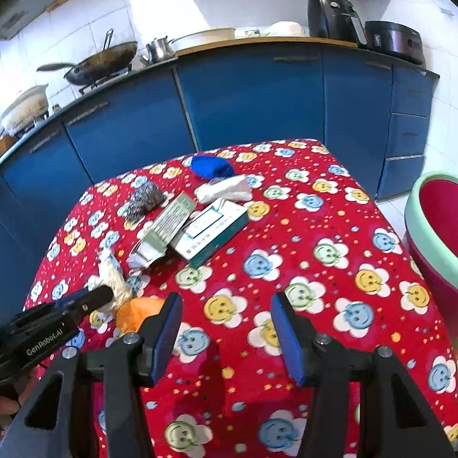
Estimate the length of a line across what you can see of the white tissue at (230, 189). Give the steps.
True span ≈ 7.3 cm
Opposite edges: (196, 197), (249, 186)
Apparent span = √((249 - 196)² + (197 - 186)²) = 54 px
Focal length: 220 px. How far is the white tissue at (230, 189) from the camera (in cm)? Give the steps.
Distance from the camera = focal length · true span / apparent span = 220 · 7.3 / 54 = 29.7 cm
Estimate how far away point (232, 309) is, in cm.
19.4
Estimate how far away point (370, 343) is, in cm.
13.9
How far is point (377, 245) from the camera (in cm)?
20.1
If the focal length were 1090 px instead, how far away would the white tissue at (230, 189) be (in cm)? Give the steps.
Distance from the camera = focal length · true span / apparent span = 1090 · 7.3 / 54 = 147.4 cm
